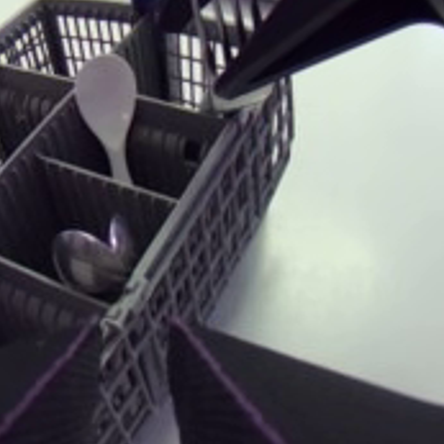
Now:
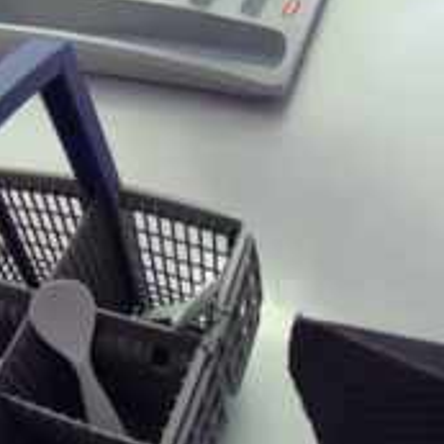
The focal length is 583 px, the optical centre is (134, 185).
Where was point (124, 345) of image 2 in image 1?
[159, 138]
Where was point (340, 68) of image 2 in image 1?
out of view
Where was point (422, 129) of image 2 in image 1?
out of view
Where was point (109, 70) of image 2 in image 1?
out of view
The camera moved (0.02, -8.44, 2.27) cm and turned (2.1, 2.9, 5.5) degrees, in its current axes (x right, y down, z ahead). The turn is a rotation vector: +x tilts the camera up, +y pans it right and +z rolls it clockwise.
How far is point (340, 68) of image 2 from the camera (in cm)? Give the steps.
In image 1: out of view, so can't triangulate
Depth ≈ 51.3 cm
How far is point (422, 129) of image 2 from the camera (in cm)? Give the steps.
In image 1: out of view, so can't triangulate
Depth ≈ 44.1 cm
